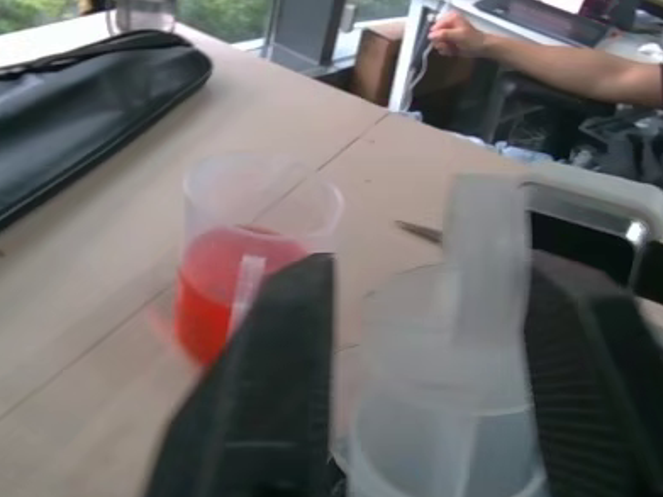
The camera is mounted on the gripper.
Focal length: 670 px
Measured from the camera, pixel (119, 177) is 51.1 cm away.
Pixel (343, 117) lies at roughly 71.8 cm from the camera.
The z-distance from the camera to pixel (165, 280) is 43.5 cm.
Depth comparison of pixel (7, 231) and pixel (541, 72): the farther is pixel (541, 72).
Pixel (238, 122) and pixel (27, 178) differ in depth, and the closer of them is pixel (27, 178).
